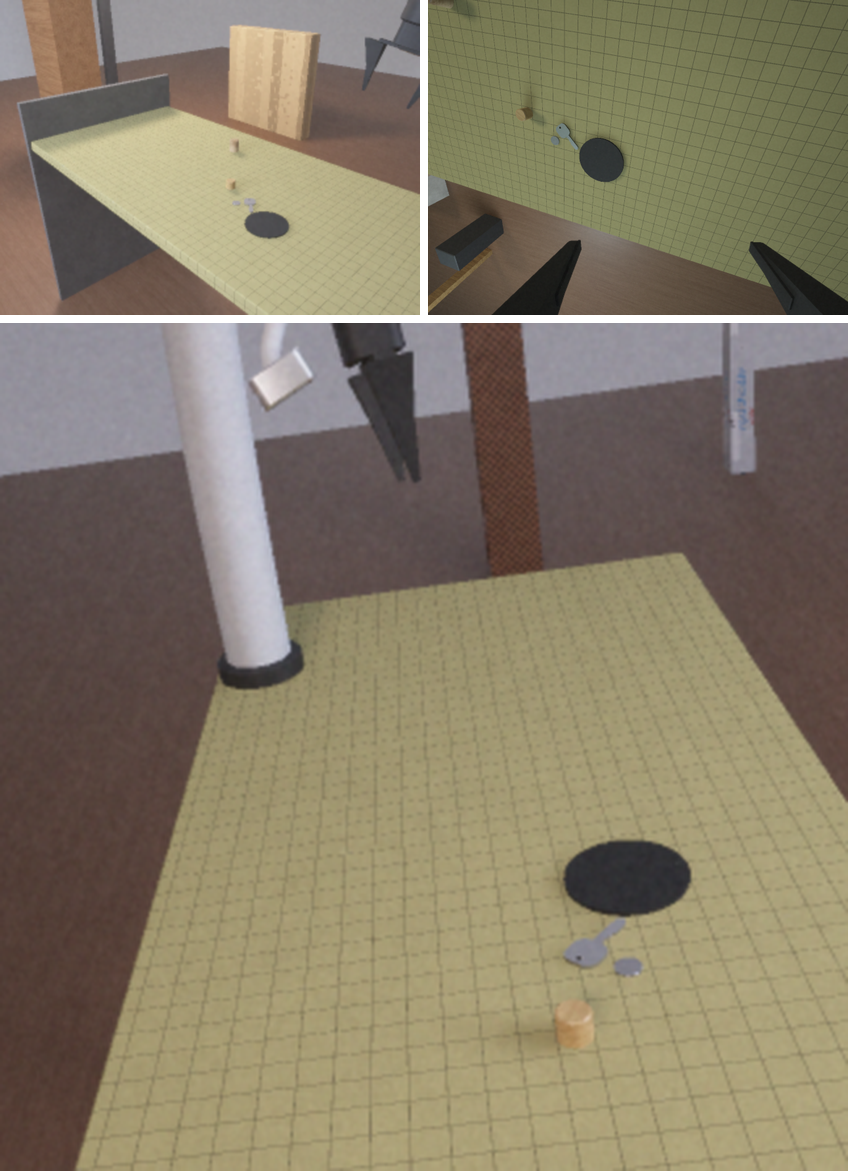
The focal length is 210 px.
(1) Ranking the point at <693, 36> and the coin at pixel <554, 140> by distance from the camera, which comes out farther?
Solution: coin at pixel <554, 140>
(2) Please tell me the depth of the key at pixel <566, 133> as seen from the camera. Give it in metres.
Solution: 0.397
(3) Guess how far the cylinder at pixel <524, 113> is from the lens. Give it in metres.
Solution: 0.384
